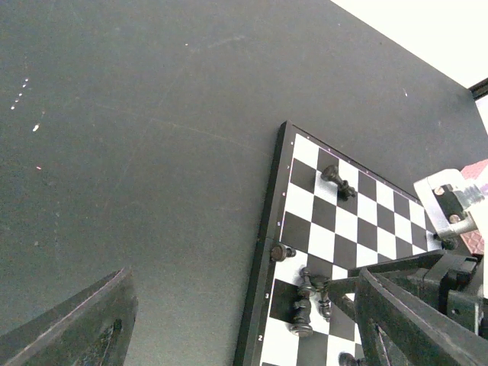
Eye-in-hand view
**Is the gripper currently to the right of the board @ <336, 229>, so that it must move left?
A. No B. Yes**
A.

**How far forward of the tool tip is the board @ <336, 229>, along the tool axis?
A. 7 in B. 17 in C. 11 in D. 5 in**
A.

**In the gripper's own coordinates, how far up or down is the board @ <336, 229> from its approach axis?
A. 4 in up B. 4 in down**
B.

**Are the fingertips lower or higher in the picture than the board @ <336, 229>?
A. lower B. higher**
A.

